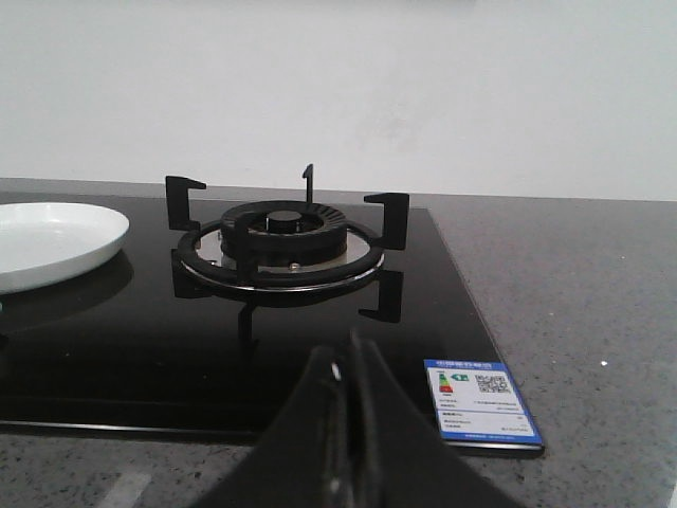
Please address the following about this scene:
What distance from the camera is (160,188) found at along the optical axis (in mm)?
703

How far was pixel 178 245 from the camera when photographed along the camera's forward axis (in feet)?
1.454

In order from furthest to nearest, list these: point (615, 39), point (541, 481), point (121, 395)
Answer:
point (615, 39), point (121, 395), point (541, 481)

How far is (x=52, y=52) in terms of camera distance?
26.52 inches

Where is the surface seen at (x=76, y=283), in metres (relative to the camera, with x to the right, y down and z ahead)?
(-0.190, 0.030, 0.387)

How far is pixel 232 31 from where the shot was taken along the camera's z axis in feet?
2.155

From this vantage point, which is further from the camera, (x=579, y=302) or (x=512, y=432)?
(x=579, y=302)

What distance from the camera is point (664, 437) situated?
0.256 m

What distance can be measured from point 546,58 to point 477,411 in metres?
0.542

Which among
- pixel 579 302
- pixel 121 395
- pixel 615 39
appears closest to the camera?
pixel 121 395

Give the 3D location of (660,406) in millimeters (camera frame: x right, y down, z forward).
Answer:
(173, 88, 279)

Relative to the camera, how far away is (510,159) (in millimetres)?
704

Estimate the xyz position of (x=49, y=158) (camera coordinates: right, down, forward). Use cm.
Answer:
(-39.4, -11.5, 72.4)

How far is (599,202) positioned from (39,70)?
2.483 feet

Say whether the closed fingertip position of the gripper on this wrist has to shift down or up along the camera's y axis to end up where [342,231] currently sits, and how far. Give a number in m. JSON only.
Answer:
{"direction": "up", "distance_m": 0.041}

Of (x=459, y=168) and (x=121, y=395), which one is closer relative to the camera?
(x=121, y=395)

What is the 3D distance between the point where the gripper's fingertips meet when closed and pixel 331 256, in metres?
0.308

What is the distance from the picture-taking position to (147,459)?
0.231 metres

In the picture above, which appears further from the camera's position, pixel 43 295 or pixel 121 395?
pixel 43 295

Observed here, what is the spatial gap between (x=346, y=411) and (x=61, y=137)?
743mm

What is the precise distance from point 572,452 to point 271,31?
1.899 feet

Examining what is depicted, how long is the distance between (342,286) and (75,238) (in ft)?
0.826

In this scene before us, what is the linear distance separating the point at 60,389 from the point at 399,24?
0.556 metres

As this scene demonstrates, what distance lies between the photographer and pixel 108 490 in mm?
214

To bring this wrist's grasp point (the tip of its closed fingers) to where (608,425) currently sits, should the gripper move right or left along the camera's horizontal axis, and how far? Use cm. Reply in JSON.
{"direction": "right", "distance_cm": 13.4}

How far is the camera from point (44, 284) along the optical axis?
36.8 centimetres

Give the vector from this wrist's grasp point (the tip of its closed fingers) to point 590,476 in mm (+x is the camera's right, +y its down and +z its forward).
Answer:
(109, 71, 113)
